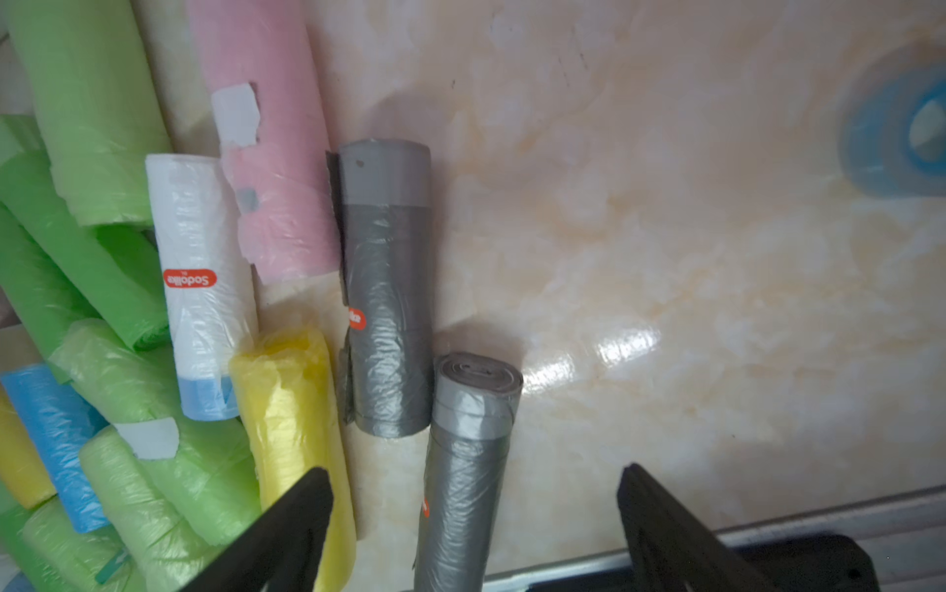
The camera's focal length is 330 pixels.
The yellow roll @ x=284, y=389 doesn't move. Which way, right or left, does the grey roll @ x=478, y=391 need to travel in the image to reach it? left
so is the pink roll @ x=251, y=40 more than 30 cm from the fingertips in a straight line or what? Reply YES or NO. NO
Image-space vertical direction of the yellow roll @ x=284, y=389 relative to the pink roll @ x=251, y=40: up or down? down
